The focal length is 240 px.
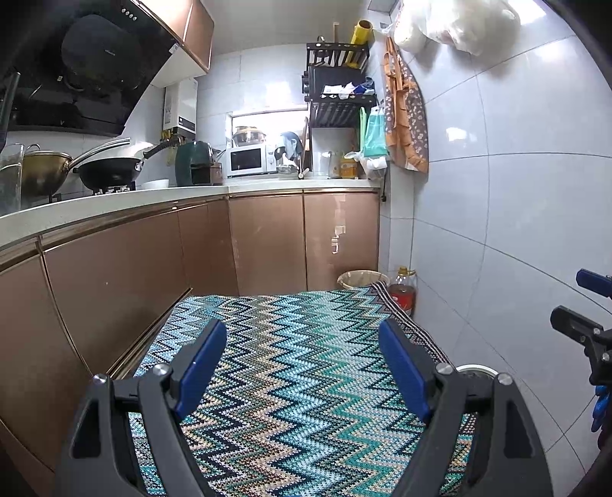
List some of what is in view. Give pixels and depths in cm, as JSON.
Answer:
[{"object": "zigzag-patterned cloth", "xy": [291, 382], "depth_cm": 34.5}]

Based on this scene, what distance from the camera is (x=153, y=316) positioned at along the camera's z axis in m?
0.577

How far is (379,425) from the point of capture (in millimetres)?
246

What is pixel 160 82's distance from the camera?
1062 mm

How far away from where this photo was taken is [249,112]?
1.690m

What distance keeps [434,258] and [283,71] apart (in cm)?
191.3

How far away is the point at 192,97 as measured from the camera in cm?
142.3

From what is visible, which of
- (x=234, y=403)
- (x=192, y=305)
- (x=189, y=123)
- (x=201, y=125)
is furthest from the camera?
(x=201, y=125)

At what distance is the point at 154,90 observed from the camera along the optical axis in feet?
3.601

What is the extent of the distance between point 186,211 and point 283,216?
639 mm

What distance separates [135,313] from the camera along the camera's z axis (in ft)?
1.629

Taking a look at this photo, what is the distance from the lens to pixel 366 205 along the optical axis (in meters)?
1.331

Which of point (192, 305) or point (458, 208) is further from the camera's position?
point (458, 208)

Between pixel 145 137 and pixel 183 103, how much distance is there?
427 mm

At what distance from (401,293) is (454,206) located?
55.9cm

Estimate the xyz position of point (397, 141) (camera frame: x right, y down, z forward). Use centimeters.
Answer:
(46.1, -56.2, 97.9)

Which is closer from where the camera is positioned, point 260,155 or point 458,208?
point 458,208

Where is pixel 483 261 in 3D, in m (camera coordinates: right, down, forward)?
(0.605, 0.015, 0.618)
